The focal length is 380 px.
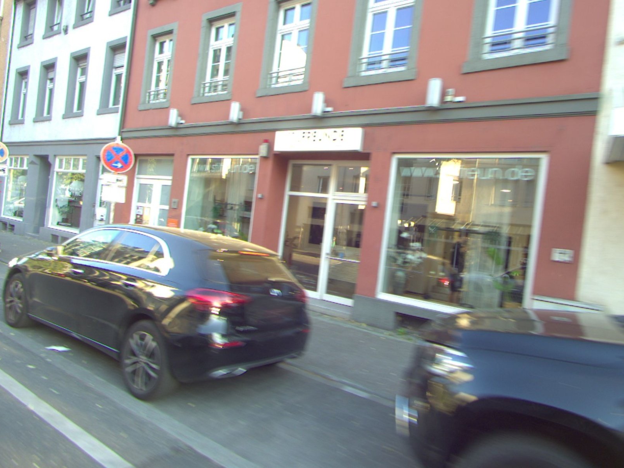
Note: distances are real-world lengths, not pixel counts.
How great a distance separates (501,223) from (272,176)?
4710 mm

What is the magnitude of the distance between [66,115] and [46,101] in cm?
241

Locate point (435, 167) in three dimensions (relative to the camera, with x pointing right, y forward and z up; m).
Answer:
(2.35, 7.25, 1.22)

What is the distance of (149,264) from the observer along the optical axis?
392 centimetres

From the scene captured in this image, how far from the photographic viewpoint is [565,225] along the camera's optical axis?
5.21 metres

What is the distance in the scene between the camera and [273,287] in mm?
3710

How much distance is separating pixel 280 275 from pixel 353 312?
3.55 meters

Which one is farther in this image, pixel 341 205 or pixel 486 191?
pixel 341 205

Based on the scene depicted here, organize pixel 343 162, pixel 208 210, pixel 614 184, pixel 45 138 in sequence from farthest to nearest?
1. pixel 45 138
2. pixel 208 210
3. pixel 343 162
4. pixel 614 184

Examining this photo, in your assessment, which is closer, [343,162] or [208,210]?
[343,162]

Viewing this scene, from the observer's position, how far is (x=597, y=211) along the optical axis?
501cm

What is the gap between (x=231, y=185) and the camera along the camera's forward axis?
10594 mm

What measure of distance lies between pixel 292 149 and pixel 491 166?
3823mm

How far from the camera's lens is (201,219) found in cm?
1095

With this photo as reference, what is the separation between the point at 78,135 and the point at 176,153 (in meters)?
5.47

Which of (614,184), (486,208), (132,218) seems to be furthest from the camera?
(132,218)

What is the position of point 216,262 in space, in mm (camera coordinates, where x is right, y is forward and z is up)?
(-854, 3514, -246)

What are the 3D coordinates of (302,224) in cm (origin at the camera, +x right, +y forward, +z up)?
(-32, 1373, 30)

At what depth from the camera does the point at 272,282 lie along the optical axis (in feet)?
12.1

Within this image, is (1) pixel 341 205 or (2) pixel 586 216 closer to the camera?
(2) pixel 586 216

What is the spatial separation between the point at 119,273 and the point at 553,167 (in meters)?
5.68

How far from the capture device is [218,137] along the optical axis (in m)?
9.53

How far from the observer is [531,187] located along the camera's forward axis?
25.6ft
